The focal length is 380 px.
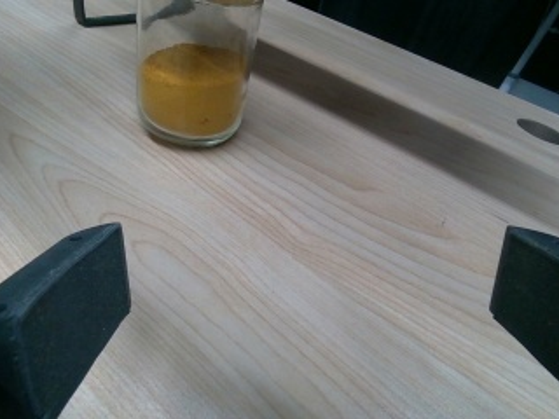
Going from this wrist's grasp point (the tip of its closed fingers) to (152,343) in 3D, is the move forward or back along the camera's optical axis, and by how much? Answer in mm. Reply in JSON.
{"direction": "forward", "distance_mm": 78}

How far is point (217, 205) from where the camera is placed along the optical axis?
0.281 meters

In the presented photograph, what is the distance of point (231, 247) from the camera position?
0.252 meters

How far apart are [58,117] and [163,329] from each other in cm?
23.0

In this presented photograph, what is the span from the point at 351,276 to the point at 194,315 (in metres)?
0.106

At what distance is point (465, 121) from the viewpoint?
0.500 metres

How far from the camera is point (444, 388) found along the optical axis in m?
0.205

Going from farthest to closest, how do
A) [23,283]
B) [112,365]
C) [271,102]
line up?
[271,102] > [112,365] > [23,283]

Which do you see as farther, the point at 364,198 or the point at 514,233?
the point at 364,198

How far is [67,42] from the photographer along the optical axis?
444mm

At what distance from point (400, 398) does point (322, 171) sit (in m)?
0.199

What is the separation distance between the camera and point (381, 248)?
281 millimetres

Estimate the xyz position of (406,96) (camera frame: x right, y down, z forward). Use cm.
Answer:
(17.3, -15.5, 52.2)

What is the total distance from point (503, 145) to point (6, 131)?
52.1cm

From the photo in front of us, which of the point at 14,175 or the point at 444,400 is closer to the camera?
the point at 444,400

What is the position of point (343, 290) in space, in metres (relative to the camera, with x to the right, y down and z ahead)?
(0.041, 0.052, 0.243)

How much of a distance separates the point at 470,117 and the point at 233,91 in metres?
0.361

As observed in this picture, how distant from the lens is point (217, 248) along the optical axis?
0.816ft

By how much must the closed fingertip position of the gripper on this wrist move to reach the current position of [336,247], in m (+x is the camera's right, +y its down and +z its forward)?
(0.033, 0.020, 0.160)

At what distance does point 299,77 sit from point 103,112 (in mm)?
258

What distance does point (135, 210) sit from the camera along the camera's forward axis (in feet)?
0.852

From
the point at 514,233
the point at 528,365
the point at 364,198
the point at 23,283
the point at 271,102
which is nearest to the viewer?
the point at 23,283

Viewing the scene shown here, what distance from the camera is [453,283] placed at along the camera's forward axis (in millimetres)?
268

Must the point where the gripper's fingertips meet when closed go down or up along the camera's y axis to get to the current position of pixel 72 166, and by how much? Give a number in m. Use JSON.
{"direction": "up", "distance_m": 0.038}

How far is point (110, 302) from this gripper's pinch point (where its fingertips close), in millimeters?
55

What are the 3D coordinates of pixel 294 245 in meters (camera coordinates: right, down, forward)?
(0.010, 0.025, 0.265)

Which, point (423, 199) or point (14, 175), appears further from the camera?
point (423, 199)
